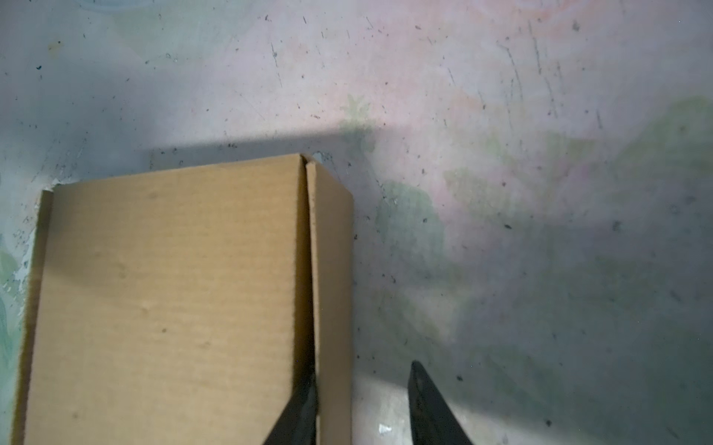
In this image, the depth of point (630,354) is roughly 10.4 cm.
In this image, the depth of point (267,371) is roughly 8.2 cm.
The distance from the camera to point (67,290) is 11.6 cm.
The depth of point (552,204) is 11.5 cm.
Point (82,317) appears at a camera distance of 11.2 cm.
